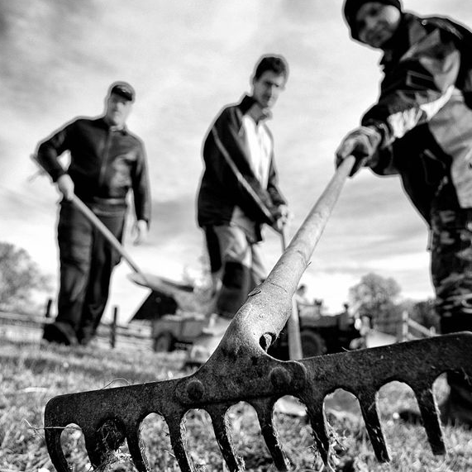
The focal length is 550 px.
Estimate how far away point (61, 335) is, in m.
3.305
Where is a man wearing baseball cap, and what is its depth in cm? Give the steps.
Pixel: (105, 197)
Edge pixels: (75, 342), (113, 83)
Apparent size = sqrt((113 - 75)**2 + (342 - 83)**2) = 262 px
Real size ~ 168.0 cm
Depth = focal length * real size / apparent size = 550 * 168.0 / 262 = 352.7 cm
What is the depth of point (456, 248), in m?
2.035
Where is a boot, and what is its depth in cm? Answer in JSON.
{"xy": [456, 380], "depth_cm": 190.2}
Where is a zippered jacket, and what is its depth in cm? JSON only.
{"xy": [443, 120], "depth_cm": 201.1}
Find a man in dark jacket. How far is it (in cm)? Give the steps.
Pixel: (240, 197)
Edge pixels: (202, 359), (261, 57)
Apparent size = sqrt((261 - 202)**2 + (359 - 57)**2) = 308 px
Real size ~ 148.2 cm
Depth = focal length * real size / apparent size = 550 * 148.2 / 308 = 264.6 cm
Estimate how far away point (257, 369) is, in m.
0.914
